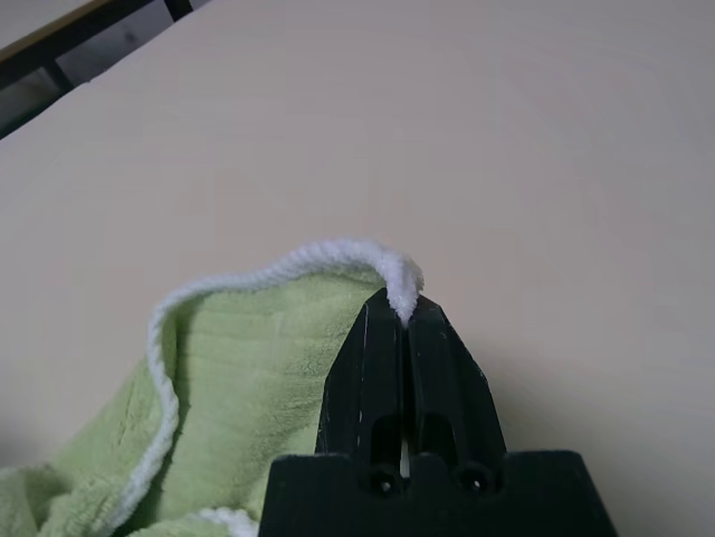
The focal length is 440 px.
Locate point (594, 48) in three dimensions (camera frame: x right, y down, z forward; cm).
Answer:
(25.5, -23.6, 46.1)

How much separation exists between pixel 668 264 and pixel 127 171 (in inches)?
19.96

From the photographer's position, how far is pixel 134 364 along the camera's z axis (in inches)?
12.26

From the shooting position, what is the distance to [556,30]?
50.2cm

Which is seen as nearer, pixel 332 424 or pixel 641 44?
pixel 332 424

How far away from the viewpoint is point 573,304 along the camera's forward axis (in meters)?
0.277

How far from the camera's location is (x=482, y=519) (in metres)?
0.061

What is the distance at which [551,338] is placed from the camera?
26.6 centimetres

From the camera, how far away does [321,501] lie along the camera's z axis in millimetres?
62

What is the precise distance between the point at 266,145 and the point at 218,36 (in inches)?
14.86

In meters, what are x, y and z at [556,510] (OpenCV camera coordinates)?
(0.028, 0.033, 0.060)

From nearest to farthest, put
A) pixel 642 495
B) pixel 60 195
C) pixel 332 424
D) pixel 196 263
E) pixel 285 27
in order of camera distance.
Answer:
pixel 332 424
pixel 642 495
pixel 196 263
pixel 60 195
pixel 285 27

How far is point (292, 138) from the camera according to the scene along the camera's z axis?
463 mm

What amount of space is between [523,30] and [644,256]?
359 mm

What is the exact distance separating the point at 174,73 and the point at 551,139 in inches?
21.24

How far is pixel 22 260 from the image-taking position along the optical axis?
419 mm

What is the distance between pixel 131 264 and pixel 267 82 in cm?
30.9

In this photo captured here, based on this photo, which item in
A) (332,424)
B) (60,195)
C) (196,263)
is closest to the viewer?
(332,424)

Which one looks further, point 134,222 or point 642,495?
point 134,222

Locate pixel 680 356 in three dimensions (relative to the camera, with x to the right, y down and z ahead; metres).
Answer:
(0.182, 0.047, 0.244)

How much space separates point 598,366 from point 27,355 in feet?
1.324

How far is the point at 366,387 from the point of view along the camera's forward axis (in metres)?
0.087

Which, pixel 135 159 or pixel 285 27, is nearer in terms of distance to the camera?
pixel 135 159
